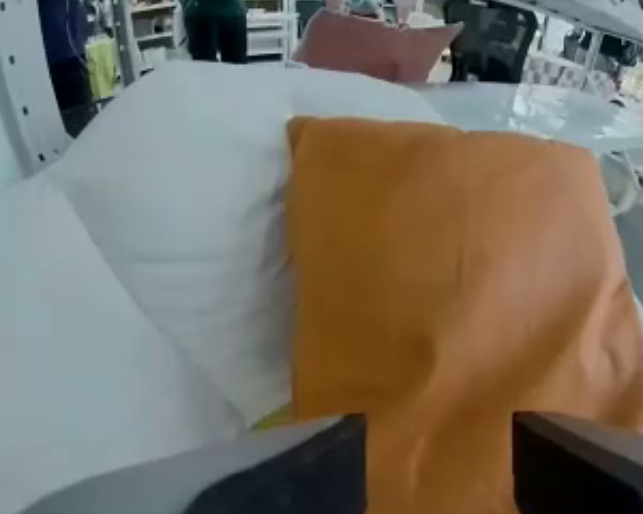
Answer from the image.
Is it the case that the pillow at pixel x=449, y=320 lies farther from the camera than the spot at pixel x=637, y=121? no
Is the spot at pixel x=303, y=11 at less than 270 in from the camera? yes
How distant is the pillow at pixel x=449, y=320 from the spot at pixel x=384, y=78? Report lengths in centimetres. 105.4
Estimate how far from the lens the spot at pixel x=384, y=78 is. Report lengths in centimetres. 103.4
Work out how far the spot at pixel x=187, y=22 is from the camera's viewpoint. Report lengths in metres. 1.600
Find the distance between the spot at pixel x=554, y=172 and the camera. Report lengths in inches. 10.6
